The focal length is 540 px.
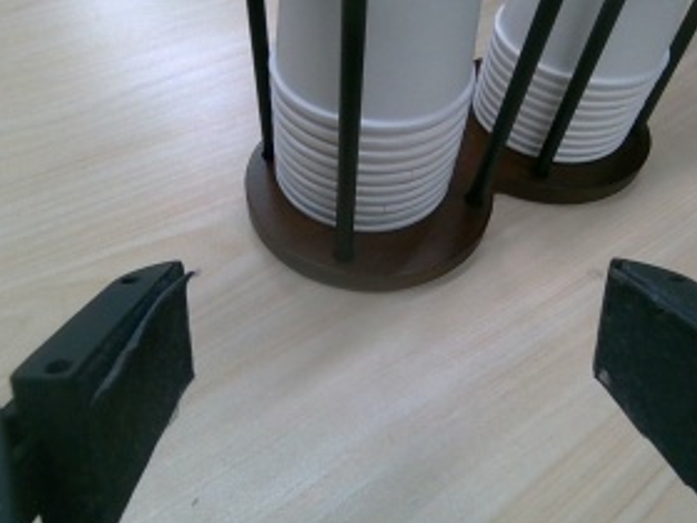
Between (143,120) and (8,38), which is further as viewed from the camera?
(8,38)

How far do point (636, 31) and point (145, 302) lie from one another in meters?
0.206

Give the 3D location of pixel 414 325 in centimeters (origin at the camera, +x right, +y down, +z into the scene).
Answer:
(2.5, 2.4, 20.5)

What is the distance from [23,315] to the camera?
197 mm

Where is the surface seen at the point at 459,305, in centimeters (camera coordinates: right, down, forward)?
(4.3, 1.7, 21.1)

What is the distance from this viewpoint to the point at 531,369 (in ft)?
0.643

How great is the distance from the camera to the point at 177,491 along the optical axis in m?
0.163

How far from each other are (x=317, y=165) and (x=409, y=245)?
0.162ft

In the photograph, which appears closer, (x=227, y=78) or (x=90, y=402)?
(x=90, y=402)

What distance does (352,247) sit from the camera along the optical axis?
20.4 cm

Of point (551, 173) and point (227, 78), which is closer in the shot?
point (551, 173)

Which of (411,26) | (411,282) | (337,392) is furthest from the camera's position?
(411,282)

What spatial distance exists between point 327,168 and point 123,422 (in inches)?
5.27

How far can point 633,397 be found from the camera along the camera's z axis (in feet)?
0.290

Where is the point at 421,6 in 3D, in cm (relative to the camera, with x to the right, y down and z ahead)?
(2.1, -7.2, 15.2)

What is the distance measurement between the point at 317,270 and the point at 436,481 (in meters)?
0.085

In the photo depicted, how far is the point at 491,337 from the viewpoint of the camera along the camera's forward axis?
203 millimetres

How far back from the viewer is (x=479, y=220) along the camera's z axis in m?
0.226

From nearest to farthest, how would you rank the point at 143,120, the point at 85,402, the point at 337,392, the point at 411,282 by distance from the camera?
the point at 85,402 → the point at 337,392 → the point at 411,282 → the point at 143,120

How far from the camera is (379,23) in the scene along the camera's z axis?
154 mm

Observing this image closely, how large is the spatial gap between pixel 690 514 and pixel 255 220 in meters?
0.180

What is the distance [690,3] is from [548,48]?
0.219ft

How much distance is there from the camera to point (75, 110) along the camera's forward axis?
0.271 m
